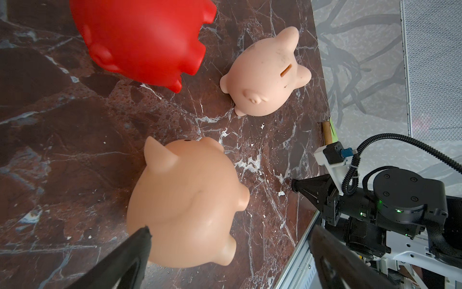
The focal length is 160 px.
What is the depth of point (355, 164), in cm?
29.4
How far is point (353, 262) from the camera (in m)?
0.067
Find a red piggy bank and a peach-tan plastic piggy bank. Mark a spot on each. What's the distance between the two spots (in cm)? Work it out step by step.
Red piggy bank: pixel (140, 35), depth ~ 12.0 cm
Peach-tan plastic piggy bank: pixel (190, 194), depth ~ 12.6 cm
Offset across the image ~ 11.8 cm
Depth offset = 12.6 - 12.0 = 0.6 cm
Total distance = sqrt(offset across the image**2 + depth offset**2) = sqrt(11.8**2 + 0.6**2) = 11.8 cm
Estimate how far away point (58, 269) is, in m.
0.146
